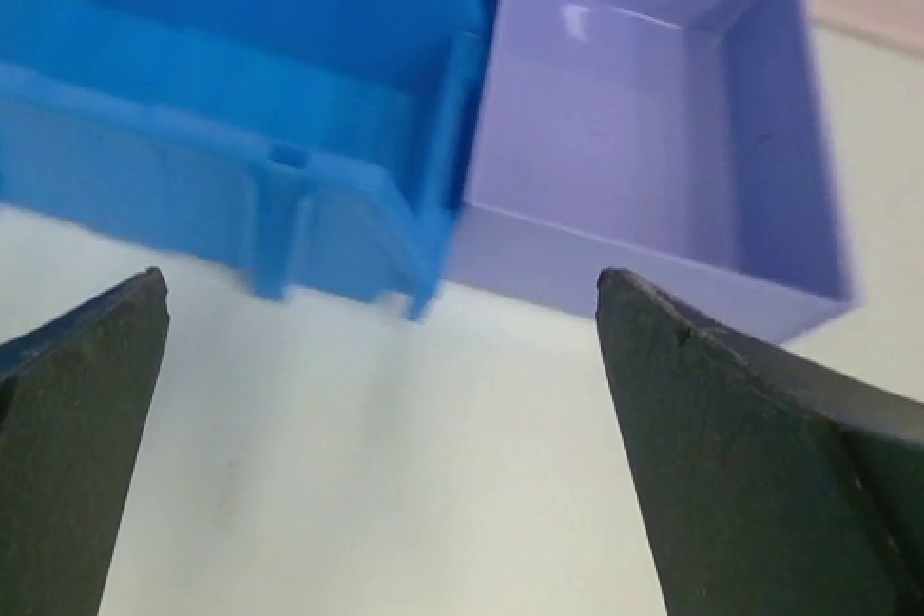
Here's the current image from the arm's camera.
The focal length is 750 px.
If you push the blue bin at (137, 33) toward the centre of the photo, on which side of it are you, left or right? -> Left.
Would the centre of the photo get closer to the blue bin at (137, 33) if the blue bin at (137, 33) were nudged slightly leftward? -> No.
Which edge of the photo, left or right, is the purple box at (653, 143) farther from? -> Left.
